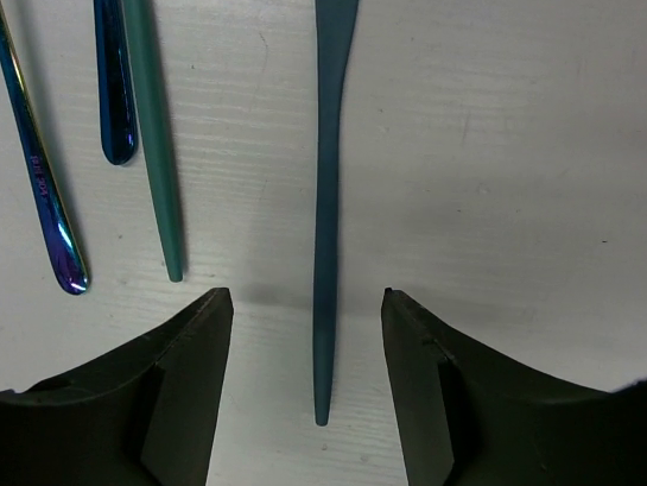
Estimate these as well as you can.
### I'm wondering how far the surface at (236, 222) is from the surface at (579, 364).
It comes to 135 millimetres.

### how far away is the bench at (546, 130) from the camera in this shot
Approximately 150 millimetres.

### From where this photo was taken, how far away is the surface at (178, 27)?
The camera is 141 millimetres from the surface at (178, 27).

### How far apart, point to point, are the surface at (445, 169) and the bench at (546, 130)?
approx 33 millimetres

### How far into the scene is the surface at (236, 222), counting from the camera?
Around 160 millimetres.

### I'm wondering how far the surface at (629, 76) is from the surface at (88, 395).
Around 166 millimetres, point to point.

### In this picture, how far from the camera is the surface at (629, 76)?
The camera is 144 millimetres from the surface at (629, 76).

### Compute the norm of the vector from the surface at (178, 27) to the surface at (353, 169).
approx 70 millimetres

